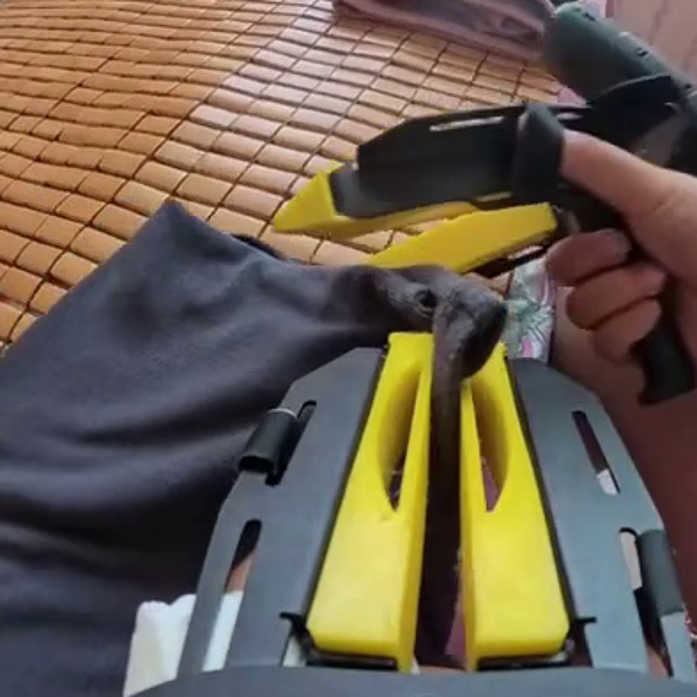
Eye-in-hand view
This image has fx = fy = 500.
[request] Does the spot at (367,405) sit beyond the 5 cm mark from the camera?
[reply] yes
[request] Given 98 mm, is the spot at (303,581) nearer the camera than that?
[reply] yes
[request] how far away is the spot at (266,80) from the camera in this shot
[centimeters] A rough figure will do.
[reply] The camera is 45 cm from the spot at (266,80).
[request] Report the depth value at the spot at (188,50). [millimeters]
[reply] It's roughly 485 mm from the lens.
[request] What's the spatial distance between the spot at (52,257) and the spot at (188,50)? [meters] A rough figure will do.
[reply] Best guess: 0.29 m.
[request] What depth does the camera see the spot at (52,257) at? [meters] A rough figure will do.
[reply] It's about 0.36 m away.
